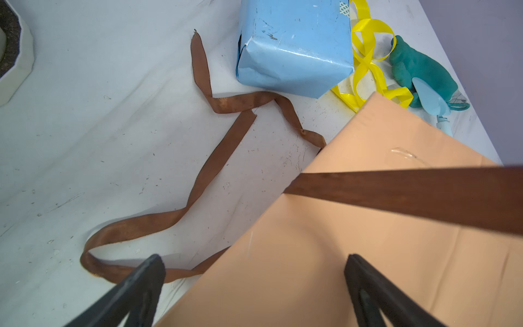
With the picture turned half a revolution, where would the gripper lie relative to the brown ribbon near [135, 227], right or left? Left
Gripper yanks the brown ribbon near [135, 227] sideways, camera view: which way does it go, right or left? Right
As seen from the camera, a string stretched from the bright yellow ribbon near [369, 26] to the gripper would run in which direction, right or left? Left
